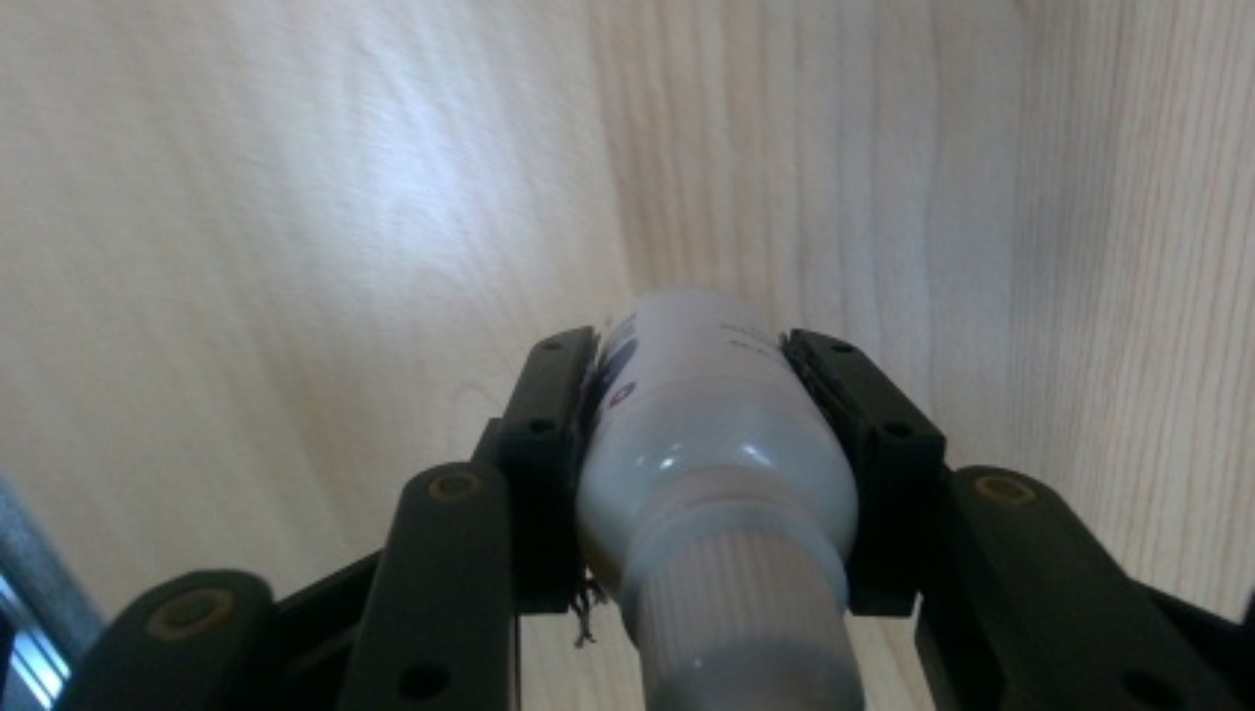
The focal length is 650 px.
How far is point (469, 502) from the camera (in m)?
0.069
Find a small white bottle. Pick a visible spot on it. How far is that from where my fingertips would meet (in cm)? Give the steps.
Where the fingertips would meet: pixel (677, 392), depth ≈ 11.2 cm
Small white bottle: pixel (717, 505), depth ≈ 6.5 cm
Ahead = object depth - fingertip depth = 6.5 - 11.2 = -4.7 cm
Right of the fingertips ≈ 0.0 cm
Down from the fingertips ≈ 0.9 cm
Distance = √(ahead² + right² + down²) = √((-4.7)² + 0.0² + 0.9²) = 4.8 cm
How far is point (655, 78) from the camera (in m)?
0.130
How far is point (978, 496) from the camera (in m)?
0.069
